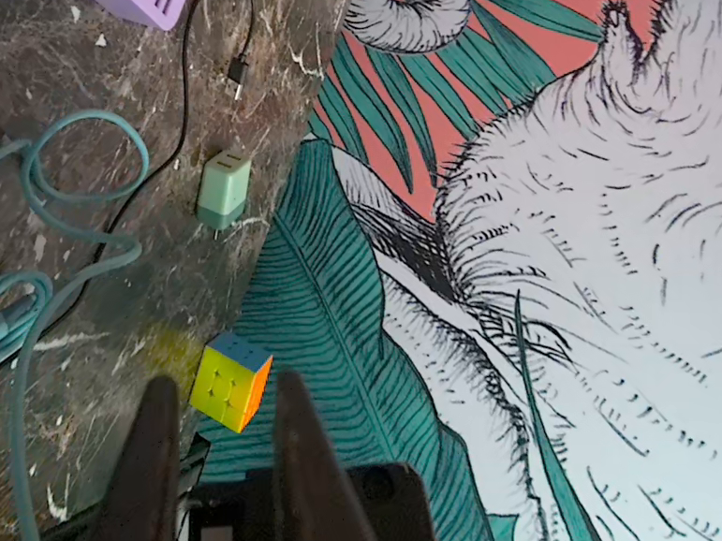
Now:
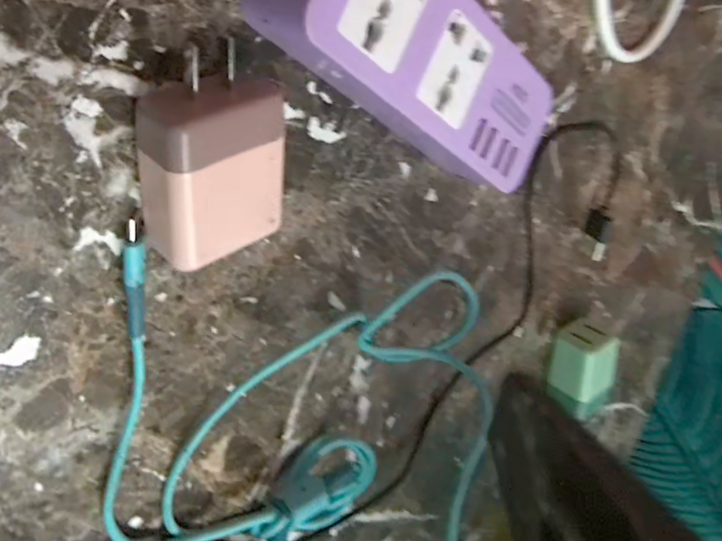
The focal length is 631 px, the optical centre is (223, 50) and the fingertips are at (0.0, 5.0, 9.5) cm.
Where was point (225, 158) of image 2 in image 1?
out of view
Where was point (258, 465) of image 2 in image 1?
out of view
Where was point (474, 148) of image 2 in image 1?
out of view
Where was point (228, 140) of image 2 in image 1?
out of view
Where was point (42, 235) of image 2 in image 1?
out of view
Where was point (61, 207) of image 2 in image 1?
out of view
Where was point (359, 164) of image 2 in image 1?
[29, 4]
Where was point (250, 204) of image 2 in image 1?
out of view
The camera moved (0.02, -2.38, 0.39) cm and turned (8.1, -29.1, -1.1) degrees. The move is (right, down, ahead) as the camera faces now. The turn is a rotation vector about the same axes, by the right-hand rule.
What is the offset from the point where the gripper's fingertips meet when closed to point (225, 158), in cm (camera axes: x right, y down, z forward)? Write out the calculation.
Match in image 1: out of view, so can't triangulate
Depth by eye ~ 17.9 cm
Right of the camera ~ 0.0 cm
Down from the camera ~ 2.9 cm
From the fingertips = (right, down, depth) - fingertips = (0.0, 2.9, 17.9) - (0.0, 5.0, 9.5) = (0.0, -2.1, 8.4) cm
If I closed now, would that point be between the fingertips? no
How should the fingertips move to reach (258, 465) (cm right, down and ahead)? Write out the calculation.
Match in image 1: out of view, so can't triangulate
Depth by eye ~ 26.1 cm
Right of the camera ~ 1.5 cm
Down from the camera ~ 16.1 cm
From the fingertips = (right, down, depth) - fingertips = (1.5, 16.1, 26.1) - (0.0, 5.0, 9.5) = (1.5, 11.1, 16.6) cm
If I closed now, would that point be between the fingertips? no
